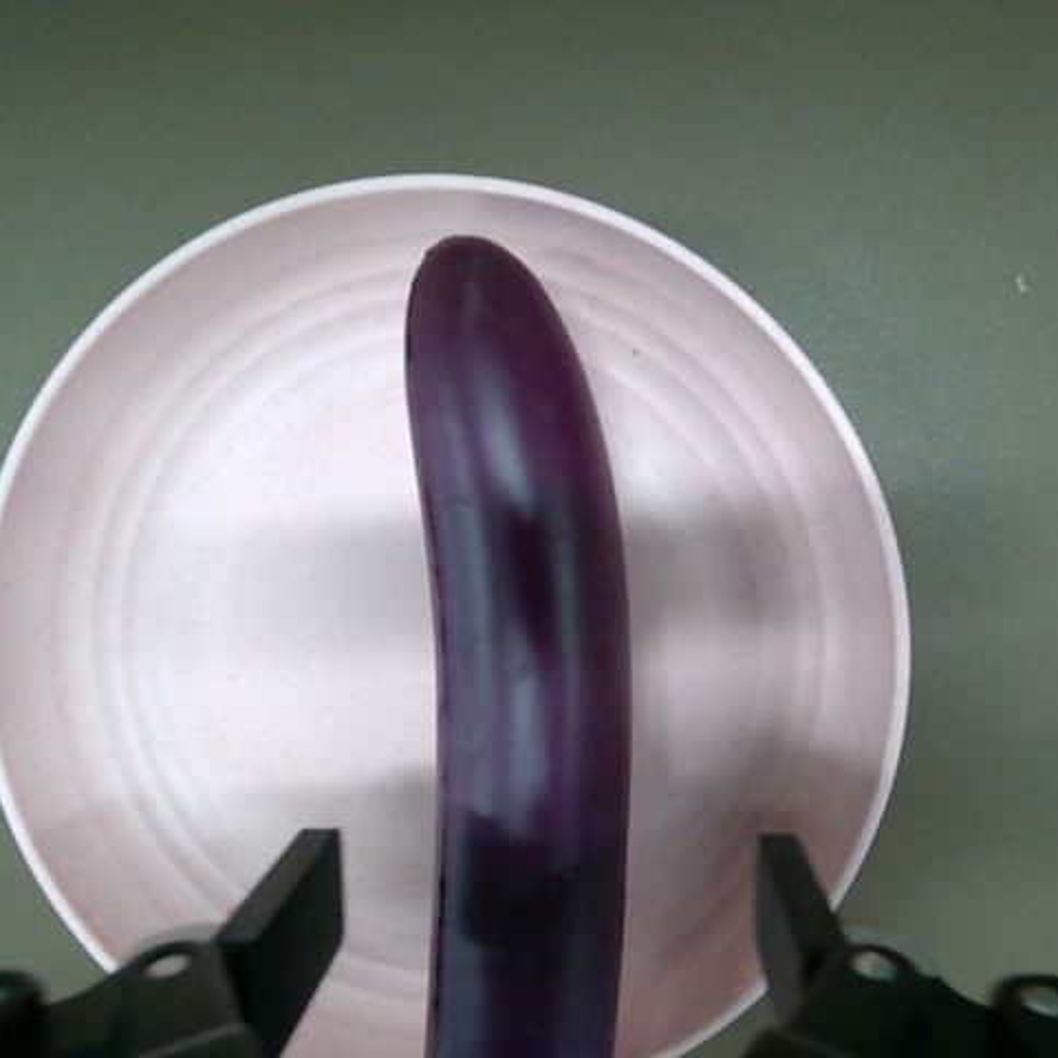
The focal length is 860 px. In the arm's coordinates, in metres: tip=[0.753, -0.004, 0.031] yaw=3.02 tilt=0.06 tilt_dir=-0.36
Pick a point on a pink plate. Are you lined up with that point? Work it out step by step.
Pink plate: at (208, 682)
Where the gripper would land: (550, 861)
Error right in the image ≈ -0.084 m
Error up in the image ≈ 0.028 m
Image right, in the arm's axes = (cos(yaw), sin(yaw)) = (cos(3.02), sin(3.02)) = (-0.993, 0.121)
Image up, in the arm's axes = (-sin(yaw), cos(yaw)) = (-0.121, -0.993)
Move = error right · image right + error up · image up = -0.084 · (-0.993, 0.121) + 0.028 · (-0.121, -0.993) = (0.080, -0.038) m
Target = tip + move = (0.753, -0.004) + (0.080, -0.038) = (0.833, -0.042) m
Distance to move = √(0.080² + (-0.038)²) = 0.089 m
Lined up (within 0.02 m)? 0.089 ≥ 0.02, so no
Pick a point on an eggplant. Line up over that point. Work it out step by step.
Eggplant: at (505, 430)
Where the gripper would land: (550, 861)
Error right in the image ≈ -0.004 m
Error up in the image ≈ 0.082 m
Image right, in the arm's axes = (cos(yaw), sin(yaw)) = (cos(3.02), sin(3.02)) = (-0.993, 0.121)
Image up, in the arm's axes = (-sin(yaw), cos(yaw)) = (-0.121, -0.993)
Move = error right · image right + error up · image up = -0.004 · (-0.993, 0.121) + 0.082 · (-0.121, -0.993) = (-0.006, -0.082) m
Target = tip + move = (0.753, -0.004) + (-0.006, -0.082) = (0.747, -0.086) m
Distance to move = √((-0.006)² + (-0.082)²) = 0.082 m
Lined up before the move (within 0.02 m)? 0.082 ≥ 0.02, so no
